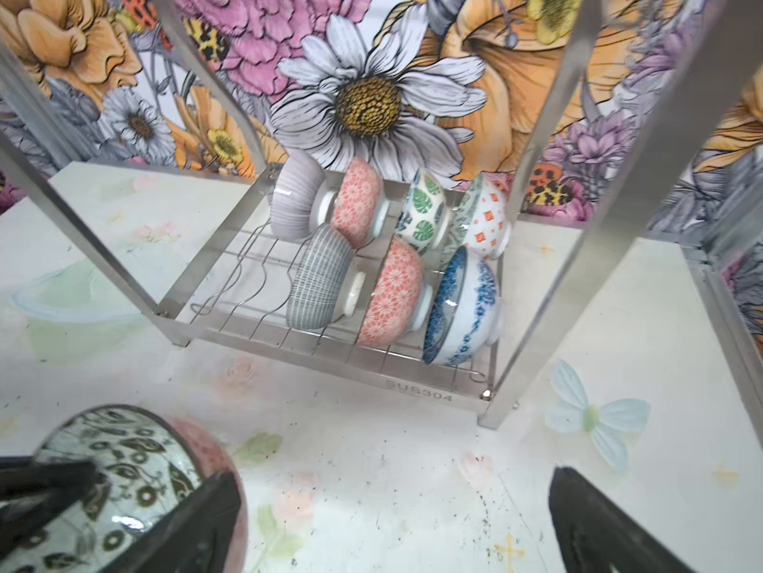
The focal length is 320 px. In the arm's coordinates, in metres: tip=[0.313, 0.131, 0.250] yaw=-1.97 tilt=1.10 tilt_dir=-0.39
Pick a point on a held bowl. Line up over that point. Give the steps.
Held bowl: pixel (133, 472)
Going straight down, the gripper lands at: (396, 534)
Gap right in the image ≈ -0.142 m
Gap up in the image ≈ 0.020 m
Image right, in the arm's axes = (cos(yaw), sin(yaw)) = (cos(-1.97), sin(-1.97)) = (-0.389, -0.921)
Image up, in the arm's axes = (-sin(yaw), cos(yaw)) = (0.921, -0.389)
Move = gap right × image right + gap up × image up = -0.142 × (-0.389, -0.921) + 0.020 × (0.921, -0.389) = (0.074, 0.123) m
Goal = tip + move = (0.313, 0.131) + (0.074, 0.123) = (0.387, 0.254) m
Length of the move = √(0.074² + 0.123²) = 0.144 m
Already lined up (within 0.02 m)? 0.144 ≥ 0.02, so no
